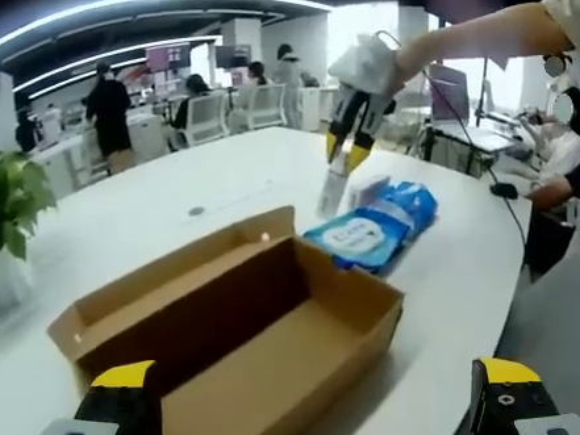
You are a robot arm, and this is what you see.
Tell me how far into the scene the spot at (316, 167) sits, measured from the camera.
about 800mm

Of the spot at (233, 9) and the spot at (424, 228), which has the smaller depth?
the spot at (424, 228)

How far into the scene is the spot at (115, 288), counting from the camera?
about 332mm

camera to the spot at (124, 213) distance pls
about 621mm

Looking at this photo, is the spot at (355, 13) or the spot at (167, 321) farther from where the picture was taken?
the spot at (355, 13)

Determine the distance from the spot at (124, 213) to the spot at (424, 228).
about 693mm

